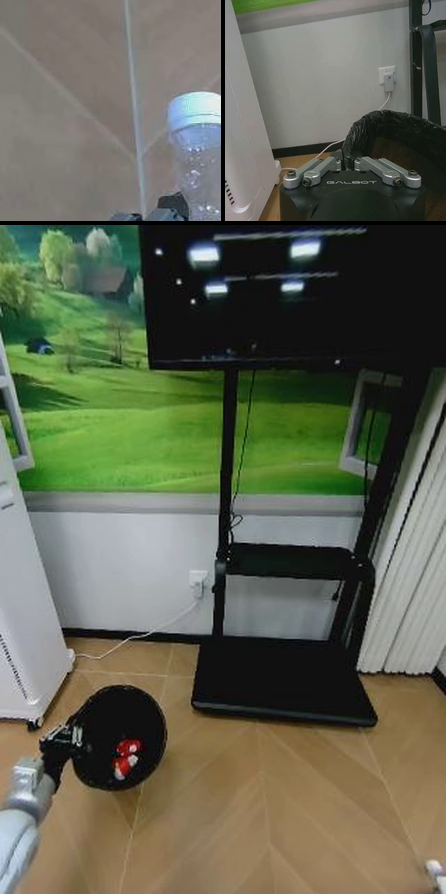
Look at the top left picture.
[INFO] distance from camera to point <24, 197>: 255 millimeters
[INFO] distance from camera to point <163, 162>: 291 millimeters
[INFO] distance from camera to point <176, 80>: 320 millimeters
[INFO] distance from camera to point <15, 125>: 272 millimeters
[INFO] distance from camera to point <119, 67>: 310 millimeters
[INFO] distance from camera to point <125, 144>: 288 millimeters
[INFO] lens-to-point <122, 83> distance: 306 millimeters
[INFO] estimated 3D distance, point <122, 83> to point <24, 197>: 100 millimeters
